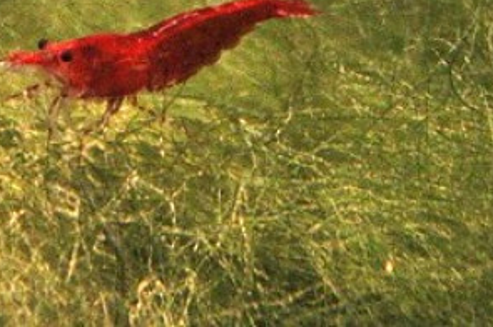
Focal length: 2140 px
The physical width of the red shrimp comes out to 0.2 inches.
At its longest, the red shrimp measures roughly 0.9 inches.
